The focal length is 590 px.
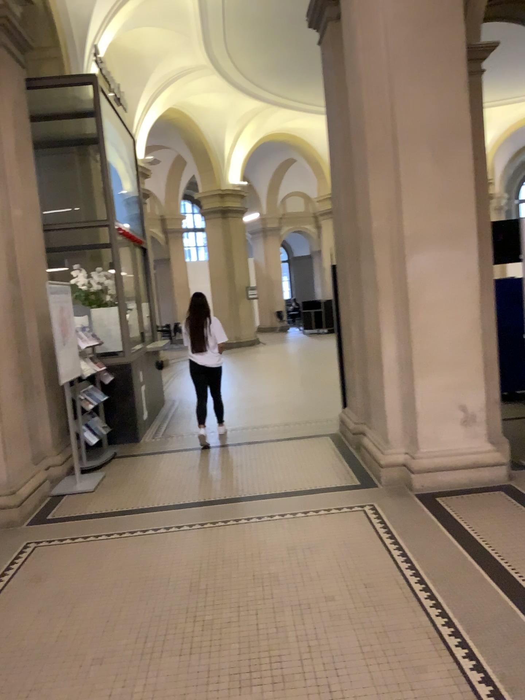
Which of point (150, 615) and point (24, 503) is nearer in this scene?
point (150, 615)

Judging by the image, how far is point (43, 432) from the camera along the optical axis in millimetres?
4980

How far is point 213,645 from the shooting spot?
2629 millimetres

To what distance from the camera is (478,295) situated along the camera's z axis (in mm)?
4383

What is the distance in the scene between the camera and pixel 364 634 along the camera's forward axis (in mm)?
2613

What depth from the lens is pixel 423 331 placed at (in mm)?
4316

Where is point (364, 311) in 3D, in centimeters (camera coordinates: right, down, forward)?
(81, -29, 474)

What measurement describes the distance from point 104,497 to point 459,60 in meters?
4.25

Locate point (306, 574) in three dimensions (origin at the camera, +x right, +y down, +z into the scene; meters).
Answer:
(0.23, 1.24, 3.21)

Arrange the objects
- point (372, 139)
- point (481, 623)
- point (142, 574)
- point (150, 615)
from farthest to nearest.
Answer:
1. point (372, 139)
2. point (142, 574)
3. point (150, 615)
4. point (481, 623)

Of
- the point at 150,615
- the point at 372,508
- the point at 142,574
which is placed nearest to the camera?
the point at 150,615

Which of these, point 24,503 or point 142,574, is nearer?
point 142,574

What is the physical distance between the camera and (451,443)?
14.4 ft

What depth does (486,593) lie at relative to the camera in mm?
2830

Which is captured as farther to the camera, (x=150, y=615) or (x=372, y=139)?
(x=372, y=139)

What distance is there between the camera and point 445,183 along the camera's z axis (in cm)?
422

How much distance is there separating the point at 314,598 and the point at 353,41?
3850 millimetres

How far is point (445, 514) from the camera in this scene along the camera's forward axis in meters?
3.82

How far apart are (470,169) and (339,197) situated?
1.06 meters

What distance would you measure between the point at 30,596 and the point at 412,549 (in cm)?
216

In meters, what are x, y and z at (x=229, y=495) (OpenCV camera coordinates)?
(-0.26, 1.14, 4.53)

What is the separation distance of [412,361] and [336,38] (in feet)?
8.57

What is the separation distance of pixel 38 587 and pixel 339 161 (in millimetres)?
3718
